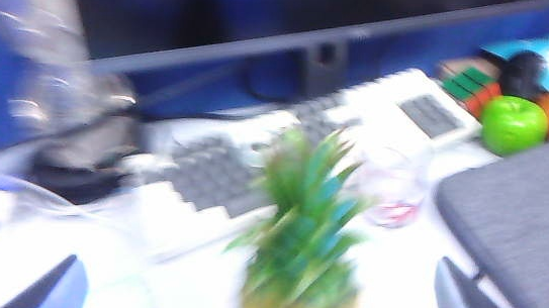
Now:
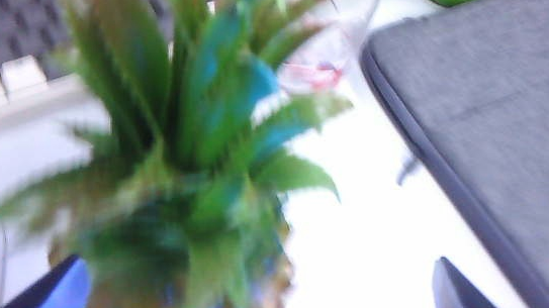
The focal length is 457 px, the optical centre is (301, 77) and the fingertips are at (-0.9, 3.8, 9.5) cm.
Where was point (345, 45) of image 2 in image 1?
[415, 188]
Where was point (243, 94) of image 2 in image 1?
[324, 187]
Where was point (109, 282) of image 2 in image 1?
[263, 283]
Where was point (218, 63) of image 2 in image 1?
[316, 175]
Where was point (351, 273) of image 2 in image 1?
out of view
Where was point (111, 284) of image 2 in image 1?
[264, 284]
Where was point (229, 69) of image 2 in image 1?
[320, 177]
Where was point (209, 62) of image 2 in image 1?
[312, 174]
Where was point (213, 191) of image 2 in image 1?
[317, 234]
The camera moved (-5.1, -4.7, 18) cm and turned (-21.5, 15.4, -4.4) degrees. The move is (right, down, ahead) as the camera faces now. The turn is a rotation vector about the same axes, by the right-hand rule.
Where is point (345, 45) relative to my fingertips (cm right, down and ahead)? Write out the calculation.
Same point in image 1: (415, 188)
Lens distortion: small
With the camera's turn undone = (415, 188) rotated by (21.5, -15.4, 4.4) degrees = (286, 16)
Parallax in x = 286 − 345 = -59 px
Pixels from centre = 286 − 301 = -15 px
Depth = (focal length × move right − pixels from centre × move ahead) / parallax = (457 × (-5.1) − (-15) × 18) / (-59) = (-2330.7 − (-270)) / (-59) = -2060.7 / (-59) = 34.9 cm
Right of the camera = (x − centre x) × depth / focal length = (345 − 301) × 34.9 / 457 = 3.4 cm
Down from the camera = (y − centre y) × depth / focal length = (45 − 77) × 34.9 / 457 = -2.4 cm
Offset = (right, down, depth) − fingertips = (3.4, -2.4, 34.9) − (-0.9, 3.8, 9.5) = (4.3, -6.2, 25.4) cm
Would closing now pinch that exact spot? no
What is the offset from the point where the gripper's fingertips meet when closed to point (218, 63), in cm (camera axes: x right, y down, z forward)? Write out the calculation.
Same point in image 1: (316, 175)
Lens distortion: small
With the camera's turn undone = (316, 175) rotated by (21.5, -15.4, 4.4) degrees = (189, -3)
Parallax in y = -3 − 63 = -66 px
Pixels from centre = -3 − 77 = -80 px
Depth = (focal length × move down − pixels from centre × move ahead) / parallax = (457 × (-4.7) − (-80) × 18) / (-66) = (-2147.9 − (-1440)) / (-66) = -707.9 / (-66) = 10.7 cm
Right of the camera = (x − centre x) × depth / focal length = (218 − 301) × 10.7 / 457 = -1.9 cm
Down from the camera = (y − centre y) × depth / focal length = (63 − 77) × 10.7 / 457 = -0.3 cm
Offset = (right, down, depth) − fingertips = (-1.9, -0.3, 10.7) − (-0.9, 3.8, 9.5) = (-1.0, -4.1, 1.2) cm
Would closing now pinch that exact spot? no
